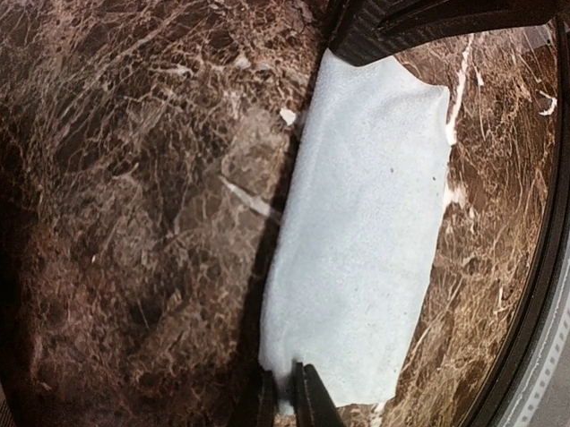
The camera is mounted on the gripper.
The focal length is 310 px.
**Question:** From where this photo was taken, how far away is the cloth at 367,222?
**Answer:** approx. 4.2 in

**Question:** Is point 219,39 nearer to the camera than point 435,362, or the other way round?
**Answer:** point 219,39

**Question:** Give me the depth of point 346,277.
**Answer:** approx. 4.1 in

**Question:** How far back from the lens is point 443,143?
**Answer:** approx. 4.8 in

